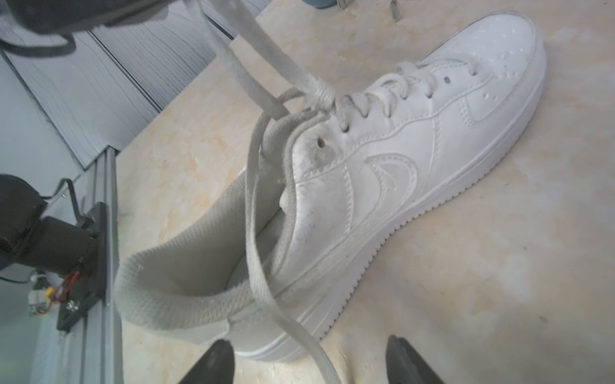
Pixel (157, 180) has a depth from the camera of 0.394 m.
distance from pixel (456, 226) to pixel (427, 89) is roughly 0.084 m
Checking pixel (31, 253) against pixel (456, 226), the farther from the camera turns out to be pixel (31, 253).
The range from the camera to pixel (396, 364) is 0.080 m.
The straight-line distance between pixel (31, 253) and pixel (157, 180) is 0.157 m.
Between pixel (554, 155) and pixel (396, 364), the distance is 0.162 m.
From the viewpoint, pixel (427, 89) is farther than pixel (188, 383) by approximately 0.061 m.
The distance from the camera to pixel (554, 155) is 0.155 m.
